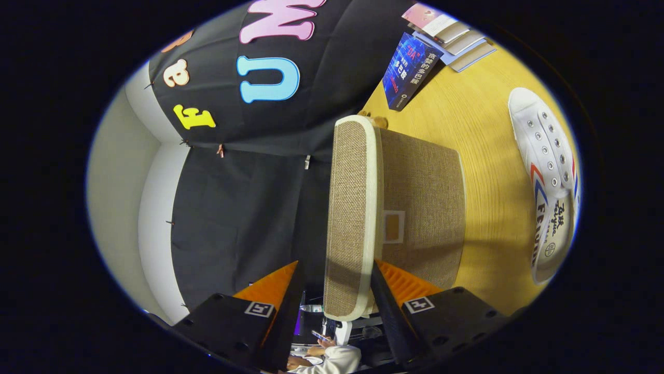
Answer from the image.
Q1. I need the actual distance from the beige woven storage box seen at (423, 208) to the surface at (329, 124), not the on-screen one.
A1. 99.3 centimeters

Q2. I need the actual distance from the surface at (273, 80) to the surface at (311, 199), not the on-screen one.
A2. 88.5 centimeters

Q3. I need the actual distance from the surface at (453, 118) to the surface at (345, 183), not the on-screen one.
A3. 27.5 centimeters

Q4. I need the actual distance from the surface at (346, 235) to the surface at (285, 105), not the on-screen one.
A4. 92.3 centimeters

Q5. Range to the beige woven storage box seen at (423, 208)?
A5. 18.8 centimeters

Q6. In this photo, does the surface at (453, 118) lie less than 46 centimeters from the point the shot was taken from? Write 1 for yes and 0 for no.
A6. 1

Q7. I'd like the distance from the camera to the surface at (273, 80).
A7. 58.9 centimeters

Q8. camera to the surface at (311, 199) distance pls
A8. 117.6 centimeters

